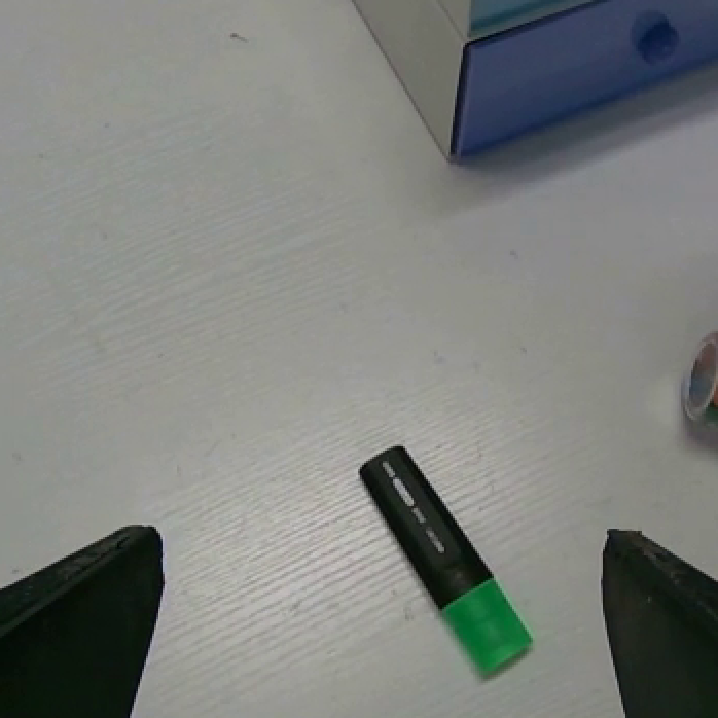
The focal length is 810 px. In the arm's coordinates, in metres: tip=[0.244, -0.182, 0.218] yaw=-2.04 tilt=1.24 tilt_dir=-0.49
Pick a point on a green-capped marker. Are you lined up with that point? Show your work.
Green-capped marker: at (459, 583)
Spot straight below the gripper: (362, 664)
Gap right in the picture ≈ 0.041 m
Gap up in the picture ≈ 0.032 m
Picture right, in the arm's axes = (cos(yaw), sin(yaw)) = (cos(-2.04), sin(-2.04)) = (-0.452, -0.892)
Picture up, in the arm's axes = (-sin(yaw), cos(yaw)) = (0.892, -0.452)
Move = gap right * picture right + gap up * picture up = 0.041 * (-0.452, -0.892) + 0.032 * (0.892, -0.452) = (0.010, -0.051) m
Target = tip + move = (0.244, -0.182) + (0.010, -0.051) = (0.254, -0.233) m
Distance to move = sqrt(0.010^2 + (-0.051)^2) = 0.052 m
Lined up (within 0.02 m)? 0.052 >= 0.02, so no
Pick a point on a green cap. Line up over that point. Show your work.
Green cap: at (484, 622)
Spot straight below the gripper: (362, 664)
Gap right in the picture ≈ 0.051 m
Gap up in the picture ≈ 0.016 m
Picture right, in the arm's axes = (cos(yaw), sin(yaw)) = (cos(-2.04), sin(-2.04)) = (-0.452, -0.892)
Picture up, in the arm's axes = (-sin(yaw), cos(yaw)) = (0.892, -0.452)
Move = gap right * picture right + gap up * picture up = 0.051 * (-0.452, -0.892) + 0.016 * (0.892, -0.452) = (-0.009, -0.053) m
Target = tip + move = (0.244, -0.182) + (-0.009, -0.053) = (0.235, -0.235) m
Distance to move = sqrt((-0.009)^2 + (-0.053)^2) = 0.054 m
Lined up before moving (within 0.02 m)? 0.054 >= 0.02, so no
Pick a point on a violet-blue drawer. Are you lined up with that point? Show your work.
Violet-blue drawer: at (537, 73)
Spot straight below the gripper: (362, 664)
Gap right in the picture ≈ 0.078 m
Gap up in the picture ≈ 0.275 m
Picture right, in the arm's axes = (cos(yaw), sin(yaw)) = (cos(-2.04), sin(-2.04)) = (-0.452, -0.892)
Picture up, in the arm's axes = (-sin(yaw), cos(yaw)) = (0.892, -0.452)
Move = gap right * picture right + gap up * picture up = 0.078 * (-0.452, -0.892) + 0.275 * (0.892, -0.452) = (0.210, -0.194) m
Target = tip + move = (0.244, -0.182) + (0.210, -0.194) = (0.454, -0.376) m
Distance to move = sqrt(0.210^2 + (-0.194)^2) = 0.286 m
Lined up (within 0.02 m)? 0.286 >= 0.02, so no
